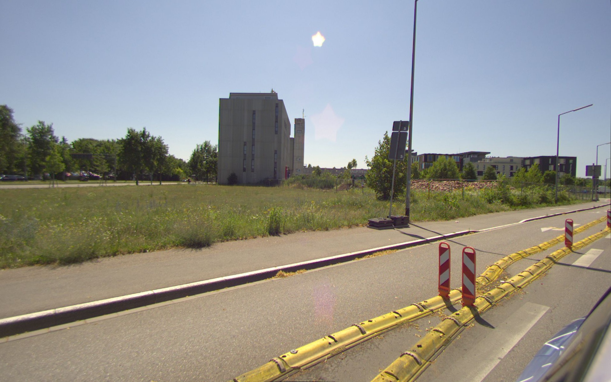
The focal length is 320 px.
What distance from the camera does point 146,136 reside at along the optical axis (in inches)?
2312

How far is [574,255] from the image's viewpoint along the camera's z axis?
7.06m

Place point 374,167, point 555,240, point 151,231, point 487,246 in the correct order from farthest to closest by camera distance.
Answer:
point 374,167
point 555,240
point 487,246
point 151,231

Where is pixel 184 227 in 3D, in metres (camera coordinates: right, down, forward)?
(-2.52, 0.82, 6.79)

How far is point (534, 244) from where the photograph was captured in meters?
8.31

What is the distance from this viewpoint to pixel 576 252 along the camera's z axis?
24.6ft

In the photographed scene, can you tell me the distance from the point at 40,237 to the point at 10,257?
1.57 feet

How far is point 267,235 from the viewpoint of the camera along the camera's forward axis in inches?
314

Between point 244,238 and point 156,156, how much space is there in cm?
6012

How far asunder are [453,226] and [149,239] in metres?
9.91

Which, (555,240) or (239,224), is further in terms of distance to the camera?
(555,240)

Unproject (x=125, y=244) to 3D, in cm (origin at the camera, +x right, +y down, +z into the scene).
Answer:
(-337, 106, 605)

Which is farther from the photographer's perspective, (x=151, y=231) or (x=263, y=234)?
(x=263, y=234)

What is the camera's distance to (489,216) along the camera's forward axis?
51.9 feet

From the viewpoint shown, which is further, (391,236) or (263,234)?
(391,236)

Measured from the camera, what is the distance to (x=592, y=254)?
23.7 ft

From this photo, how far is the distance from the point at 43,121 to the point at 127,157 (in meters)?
28.8

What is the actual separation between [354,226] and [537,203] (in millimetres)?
22446

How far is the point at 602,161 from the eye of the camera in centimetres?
4847

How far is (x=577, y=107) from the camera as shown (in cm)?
2866

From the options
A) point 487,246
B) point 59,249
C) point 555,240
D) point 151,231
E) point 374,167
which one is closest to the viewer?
point 59,249

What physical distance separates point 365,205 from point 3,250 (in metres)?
14.9

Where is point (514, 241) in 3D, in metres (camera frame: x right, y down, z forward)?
(5.90, 1.44, 8.75)
